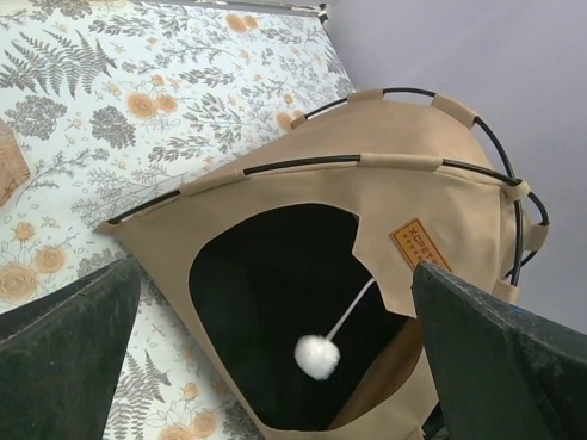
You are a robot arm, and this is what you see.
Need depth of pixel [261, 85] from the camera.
80.5 cm

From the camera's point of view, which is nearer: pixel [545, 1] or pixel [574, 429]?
pixel [574, 429]

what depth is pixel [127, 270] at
13.9 cm

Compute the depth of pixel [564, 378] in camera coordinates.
7.2 cm

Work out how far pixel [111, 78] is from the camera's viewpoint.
61.8 cm

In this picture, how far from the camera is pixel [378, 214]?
43.4 cm

